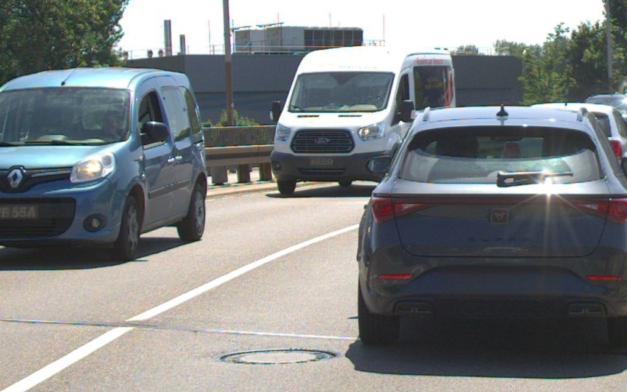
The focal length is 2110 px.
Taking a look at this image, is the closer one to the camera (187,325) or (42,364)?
(42,364)

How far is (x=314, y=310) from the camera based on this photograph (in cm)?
1522

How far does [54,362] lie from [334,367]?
1.64 meters

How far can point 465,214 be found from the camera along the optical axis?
11.5 meters

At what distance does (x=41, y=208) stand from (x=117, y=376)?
25.2 feet

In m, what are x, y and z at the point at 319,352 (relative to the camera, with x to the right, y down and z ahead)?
(0.03, 0.95, 12.91)

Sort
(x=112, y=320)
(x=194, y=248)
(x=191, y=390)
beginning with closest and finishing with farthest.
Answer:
(x=191, y=390)
(x=112, y=320)
(x=194, y=248)

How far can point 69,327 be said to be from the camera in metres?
14.4

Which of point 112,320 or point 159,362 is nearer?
point 159,362

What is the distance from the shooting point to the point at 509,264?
11422 millimetres

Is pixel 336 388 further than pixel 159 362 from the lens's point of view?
No

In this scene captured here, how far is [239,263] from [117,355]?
21.4 feet

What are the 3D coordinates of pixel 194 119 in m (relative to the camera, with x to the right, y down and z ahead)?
(-1.20, -0.77, 21.32)

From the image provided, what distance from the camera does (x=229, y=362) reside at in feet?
41.2

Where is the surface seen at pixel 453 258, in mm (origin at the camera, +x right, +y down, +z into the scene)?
(762, 338, 11444)

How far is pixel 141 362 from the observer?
488 inches

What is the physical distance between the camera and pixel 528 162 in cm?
1166

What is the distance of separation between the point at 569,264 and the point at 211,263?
26.9ft

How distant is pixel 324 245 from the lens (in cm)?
2144

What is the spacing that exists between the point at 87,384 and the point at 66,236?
7.72 meters

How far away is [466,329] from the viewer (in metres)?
11.6

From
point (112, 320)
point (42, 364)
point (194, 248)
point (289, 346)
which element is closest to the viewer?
point (42, 364)

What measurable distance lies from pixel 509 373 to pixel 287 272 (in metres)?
6.66
